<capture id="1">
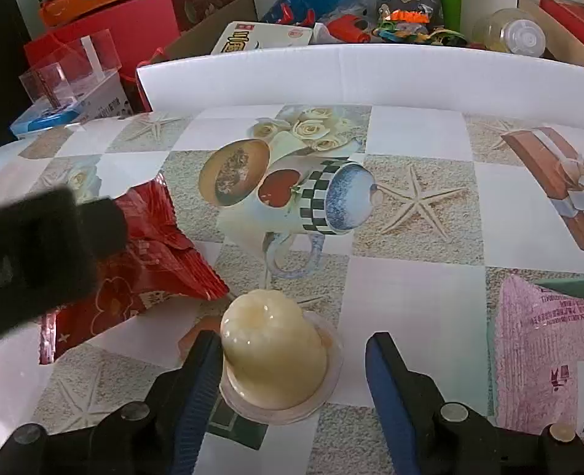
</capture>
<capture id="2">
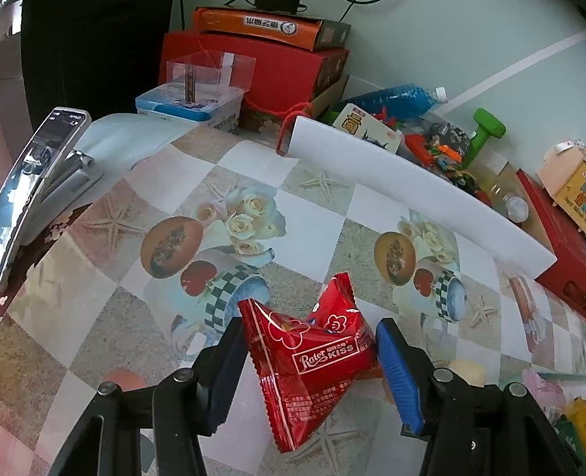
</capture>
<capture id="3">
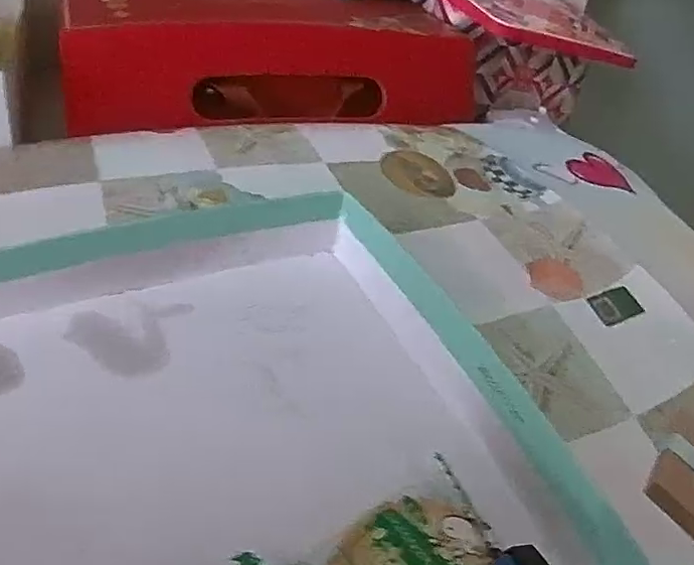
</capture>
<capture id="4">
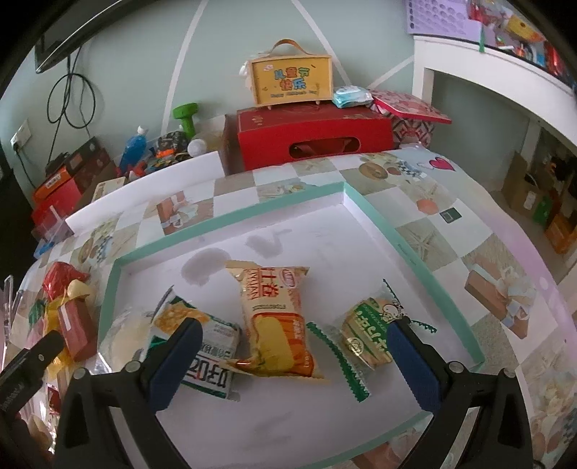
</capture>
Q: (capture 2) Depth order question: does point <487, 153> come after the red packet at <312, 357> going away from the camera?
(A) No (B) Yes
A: B
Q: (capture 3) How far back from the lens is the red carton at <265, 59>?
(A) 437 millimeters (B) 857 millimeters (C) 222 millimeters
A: A
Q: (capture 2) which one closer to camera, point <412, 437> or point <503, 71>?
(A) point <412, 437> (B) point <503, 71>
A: A
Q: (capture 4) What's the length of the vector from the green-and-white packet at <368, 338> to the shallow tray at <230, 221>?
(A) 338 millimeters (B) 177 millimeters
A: B
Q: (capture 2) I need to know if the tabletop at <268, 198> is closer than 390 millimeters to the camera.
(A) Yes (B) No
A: A
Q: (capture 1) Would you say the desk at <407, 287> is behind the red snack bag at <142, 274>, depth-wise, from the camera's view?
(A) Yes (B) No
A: A
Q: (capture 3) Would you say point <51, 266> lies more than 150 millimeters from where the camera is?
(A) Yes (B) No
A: A
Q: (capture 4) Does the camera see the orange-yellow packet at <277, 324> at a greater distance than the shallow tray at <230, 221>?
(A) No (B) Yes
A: A
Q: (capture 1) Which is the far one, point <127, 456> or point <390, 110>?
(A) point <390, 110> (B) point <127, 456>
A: A
